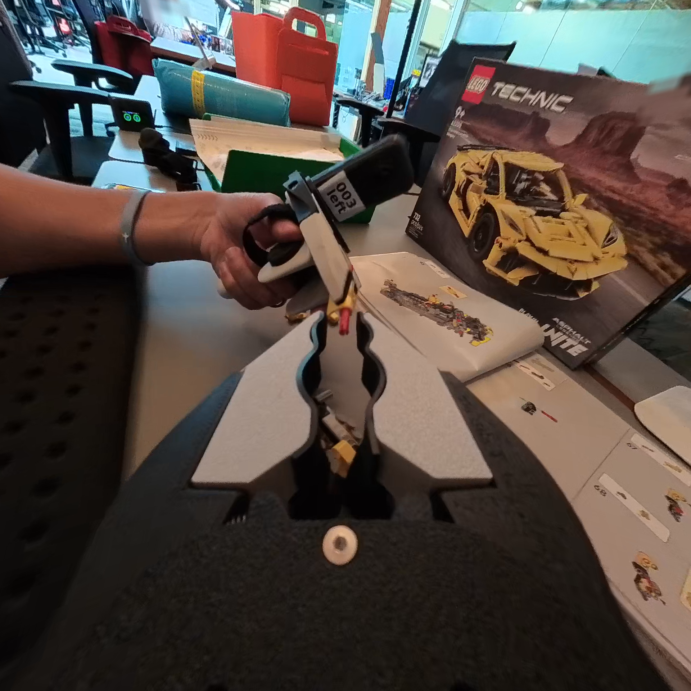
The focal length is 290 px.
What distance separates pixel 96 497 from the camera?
16.0 centimetres

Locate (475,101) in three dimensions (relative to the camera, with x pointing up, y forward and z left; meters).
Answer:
(0.357, 0.424, -0.190)

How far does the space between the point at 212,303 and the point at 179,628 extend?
1.028ft

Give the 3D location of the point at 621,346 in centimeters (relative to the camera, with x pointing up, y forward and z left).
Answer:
(-0.1, 44.6, -42.5)

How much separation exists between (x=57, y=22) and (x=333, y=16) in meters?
3.770

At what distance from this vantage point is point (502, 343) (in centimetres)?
33.7

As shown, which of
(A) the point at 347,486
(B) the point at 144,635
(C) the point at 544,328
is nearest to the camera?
(B) the point at 144,635

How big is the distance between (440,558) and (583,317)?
413mm

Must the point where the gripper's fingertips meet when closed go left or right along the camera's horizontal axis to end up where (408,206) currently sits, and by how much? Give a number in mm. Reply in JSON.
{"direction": "right", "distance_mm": 159}

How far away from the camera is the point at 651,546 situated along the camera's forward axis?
0.222m

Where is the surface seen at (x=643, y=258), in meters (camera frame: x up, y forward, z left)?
(0.089, 0.299, -0.307)

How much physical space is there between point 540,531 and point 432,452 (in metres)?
0.024

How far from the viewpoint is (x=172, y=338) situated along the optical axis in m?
0.270

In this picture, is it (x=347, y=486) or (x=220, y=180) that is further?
(x=220, y=180)

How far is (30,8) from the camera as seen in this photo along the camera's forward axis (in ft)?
10.556

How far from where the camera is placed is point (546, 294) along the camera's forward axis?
382mm

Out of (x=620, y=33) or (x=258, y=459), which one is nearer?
(x=258, y=459)

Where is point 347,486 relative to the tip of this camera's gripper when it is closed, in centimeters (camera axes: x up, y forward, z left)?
(-11.3, 5.0, -0.2)

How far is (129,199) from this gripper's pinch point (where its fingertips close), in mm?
259

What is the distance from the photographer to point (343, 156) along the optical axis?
0.630 metres

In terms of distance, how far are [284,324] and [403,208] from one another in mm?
534

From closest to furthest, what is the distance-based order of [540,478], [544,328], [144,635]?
[144,635] < [540,478] < [544,328]

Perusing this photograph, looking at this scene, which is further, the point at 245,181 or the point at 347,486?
the point at 245,181

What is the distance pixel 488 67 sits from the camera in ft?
1.324

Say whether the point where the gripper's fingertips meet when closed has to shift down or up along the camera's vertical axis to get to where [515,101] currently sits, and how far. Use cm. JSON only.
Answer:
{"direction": "up", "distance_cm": 30.5}

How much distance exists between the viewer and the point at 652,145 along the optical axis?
0.282 meters

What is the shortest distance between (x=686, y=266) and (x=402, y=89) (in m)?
4.797
